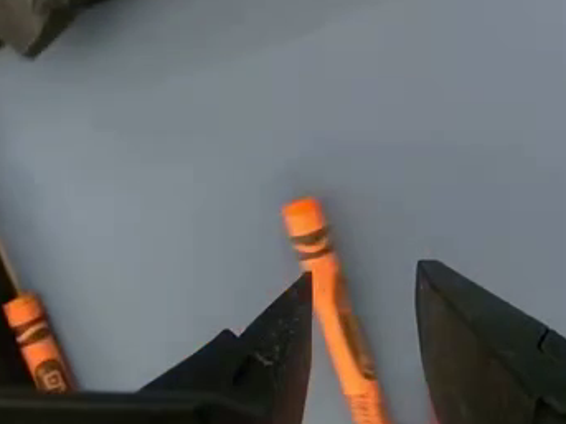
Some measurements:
Query: Which one's nearer, the point at (505, 345) or the point at (533, 248)?
Result: The point at (505, 345).
Query: Guess how far the point at (170, 195) is from the lens. [inches]
Result: ~6 inches.
Query: Depth to the point at (538, 215), please. [inches]
Result: ~5 inches.
Query: Range to the point at (461, 61)? [inches]
Result: ~5 inches.
Query: If you stretched a string from the point at (533, 248) straight to the point at (170, 195), how long would it be? [inches]
Result: ~4 inches.
Query: How far away from the viewer does the point at (482, 188) sit? [inches]
Result: ~5 inches.
Query: Next, the distance between the point at (482, 188) and the point at (505, 345). [inches]
Result: ~3 inches.
Query: What's the depth of the point at (560, 240) in this frame? [inches]
Result: ~5 inches.
